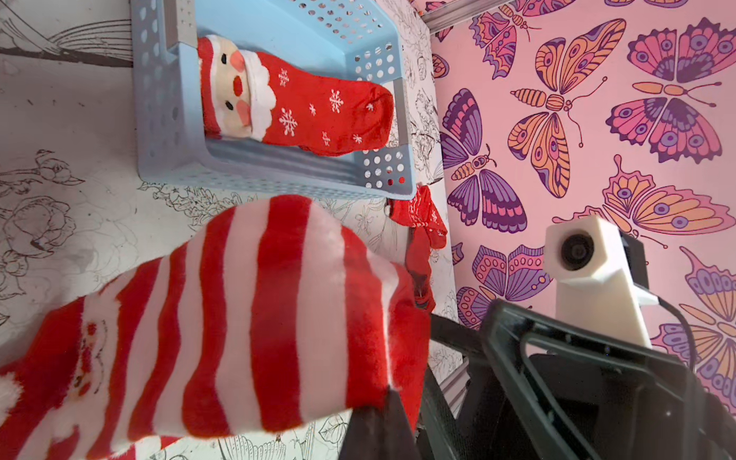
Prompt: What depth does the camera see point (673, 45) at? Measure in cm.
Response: 58.3 cm

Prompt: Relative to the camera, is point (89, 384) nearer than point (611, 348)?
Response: No

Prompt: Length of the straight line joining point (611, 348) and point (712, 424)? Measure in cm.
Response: 4.3 cm

